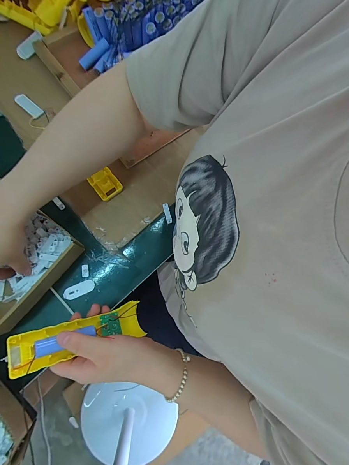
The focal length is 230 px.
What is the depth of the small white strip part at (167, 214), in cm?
42.8
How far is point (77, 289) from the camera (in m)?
0.379
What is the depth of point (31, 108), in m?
0.420
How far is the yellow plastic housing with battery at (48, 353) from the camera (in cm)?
29.1
